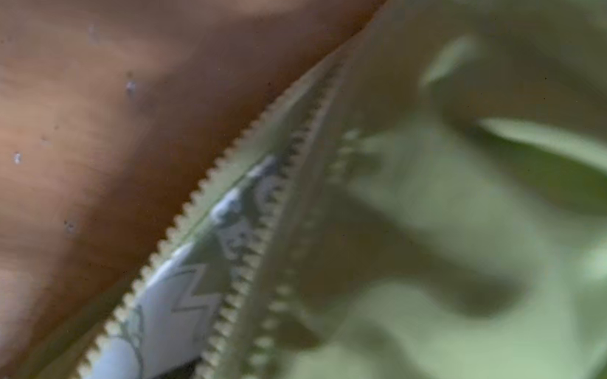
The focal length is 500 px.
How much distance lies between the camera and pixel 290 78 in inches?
6.13

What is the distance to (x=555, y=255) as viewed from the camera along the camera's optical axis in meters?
0.152

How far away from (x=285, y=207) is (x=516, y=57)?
0.286 feet

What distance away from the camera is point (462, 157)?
0.150 m

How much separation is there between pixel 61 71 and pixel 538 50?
0.143 metres

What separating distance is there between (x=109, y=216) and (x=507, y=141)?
117mm

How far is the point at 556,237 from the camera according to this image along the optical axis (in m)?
0.152

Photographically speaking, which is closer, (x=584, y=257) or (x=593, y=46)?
(x=584, y=257)

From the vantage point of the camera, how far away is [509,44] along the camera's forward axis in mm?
169

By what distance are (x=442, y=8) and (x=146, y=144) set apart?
0.098 metres

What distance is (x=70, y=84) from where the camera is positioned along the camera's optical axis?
12.4 centimetres

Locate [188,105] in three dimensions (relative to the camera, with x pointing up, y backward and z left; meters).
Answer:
(0.022, -0.141, 0.034)

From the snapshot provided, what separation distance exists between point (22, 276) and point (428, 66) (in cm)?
12.9

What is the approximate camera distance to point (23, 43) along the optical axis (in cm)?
11.7

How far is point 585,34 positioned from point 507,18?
2.8 centimetres

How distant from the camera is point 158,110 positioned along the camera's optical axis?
0.450 feet

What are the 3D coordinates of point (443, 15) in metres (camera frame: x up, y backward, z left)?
(0.049, -0.163, -0.040)

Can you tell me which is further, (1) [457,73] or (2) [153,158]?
(1) [457,73]

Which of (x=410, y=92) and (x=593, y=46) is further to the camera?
(x=593, y=46)

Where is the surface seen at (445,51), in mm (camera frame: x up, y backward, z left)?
(38, -160, -40)

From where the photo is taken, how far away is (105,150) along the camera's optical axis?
132 millimetres
